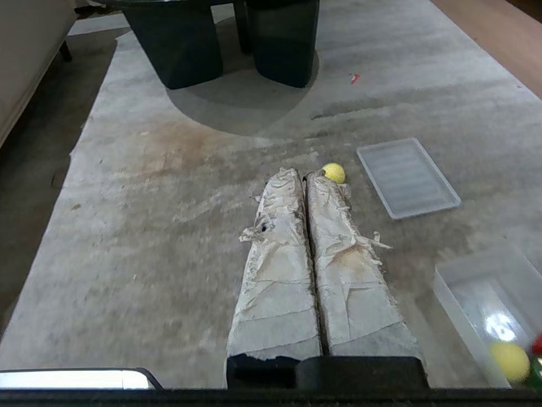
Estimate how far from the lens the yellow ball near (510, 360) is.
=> The camera is 601 mm from the yellow ball near (510, 360).
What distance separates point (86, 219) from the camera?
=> Its depth is about 1000 mm.
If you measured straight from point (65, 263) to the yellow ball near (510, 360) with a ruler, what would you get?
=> Roughly 975 mm.
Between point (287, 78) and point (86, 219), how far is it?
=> Somewhere around 815 mm.
